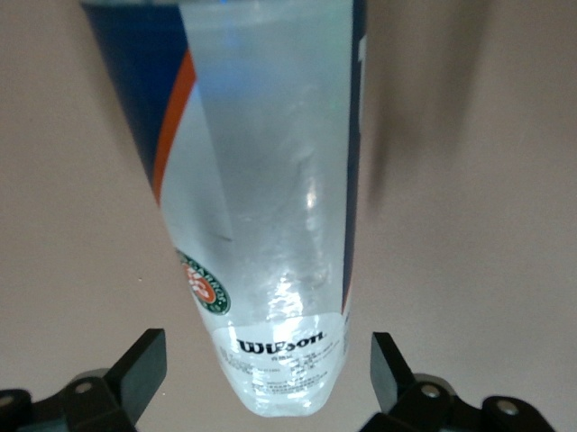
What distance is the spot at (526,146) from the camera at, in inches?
6.4 inches
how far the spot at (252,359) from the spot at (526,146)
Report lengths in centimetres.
15.9 centimetres
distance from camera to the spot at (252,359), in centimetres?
14.6 centimetres
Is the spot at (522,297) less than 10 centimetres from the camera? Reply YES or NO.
NO
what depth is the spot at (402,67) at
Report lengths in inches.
5.5 inches
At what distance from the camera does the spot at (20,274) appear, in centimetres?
21.7 centimetres
